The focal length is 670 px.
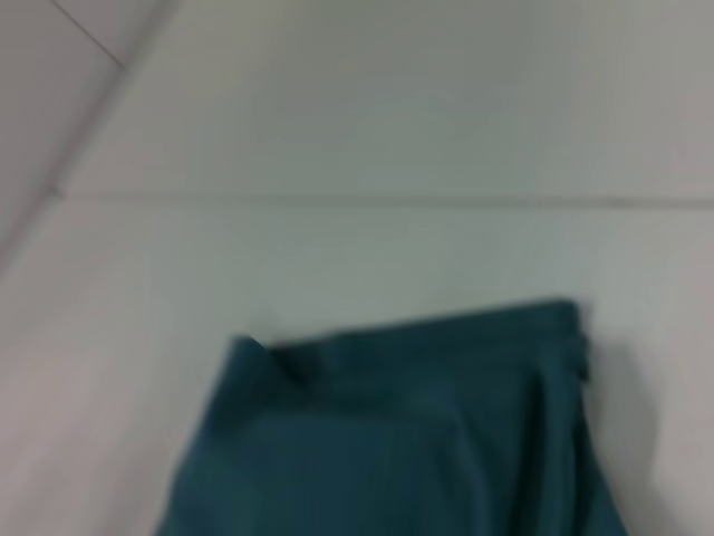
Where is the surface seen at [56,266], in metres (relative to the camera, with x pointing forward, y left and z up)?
(0.783, 0.352, 0.006)

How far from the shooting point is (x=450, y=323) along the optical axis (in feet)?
1.443

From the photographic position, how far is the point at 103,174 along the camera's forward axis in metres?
0.846

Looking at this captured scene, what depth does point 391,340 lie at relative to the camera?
458 mm

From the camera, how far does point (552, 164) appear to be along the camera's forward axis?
0.471 m

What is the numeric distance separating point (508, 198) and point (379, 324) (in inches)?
4.98

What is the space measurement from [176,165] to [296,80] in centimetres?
16.6

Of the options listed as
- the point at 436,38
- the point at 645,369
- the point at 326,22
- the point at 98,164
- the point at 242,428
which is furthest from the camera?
the point at 98,164

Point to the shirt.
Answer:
(391,436)

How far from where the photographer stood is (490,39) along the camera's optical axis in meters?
0.582

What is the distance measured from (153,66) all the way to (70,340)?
1.447 feet

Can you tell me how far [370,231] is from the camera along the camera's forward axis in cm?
53.2

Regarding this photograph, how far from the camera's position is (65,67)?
35.11 inches

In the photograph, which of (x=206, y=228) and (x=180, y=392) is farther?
(x=206, y=228)

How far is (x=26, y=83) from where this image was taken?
0.854m

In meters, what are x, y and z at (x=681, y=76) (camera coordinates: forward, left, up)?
(0.452, -0.210, 0.129)

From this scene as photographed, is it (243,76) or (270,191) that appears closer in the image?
(270,191)

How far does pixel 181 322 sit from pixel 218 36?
45.4 centimetres
